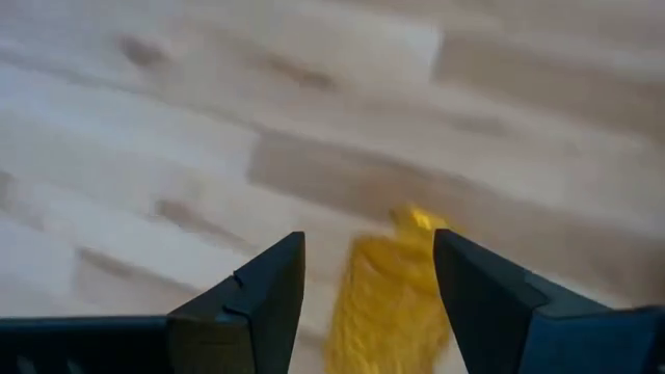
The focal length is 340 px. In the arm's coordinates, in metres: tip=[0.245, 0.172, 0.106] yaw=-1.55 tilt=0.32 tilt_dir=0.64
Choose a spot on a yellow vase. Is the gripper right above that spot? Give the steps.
Yellow vase: at (389, 325)
Where the gripper would land: (388, 197)
Error right in the picture ≈ 0.003 m
Error up in the picture ≈ -0.087 m
Picture right, in the arm's axes = (cos(yaw), sin(yaw)) = (cos(-1.55), sin(-1.55)) = (0.021, -1.000)
Picture up, in the arm's axes = (-sin(yaw), cos(yaw)) = (1.000, 0.021)
Move = error right * picture right + error up * picture up = 0.003 * (0.021, -1.000) + (-0.087) * (1.000, 0.021) = (-0.087, -0.005) m
Goal = tip + move = (0.245, 0.172) + (-0.087, -0.005) = (0.158, 0.167) m
Length of the move = sqrt((-0.087)^2 + (-0.005)^2) = 0.087 m
Lined up (within 0.02 m)? 0.087 >= 0.02, so no
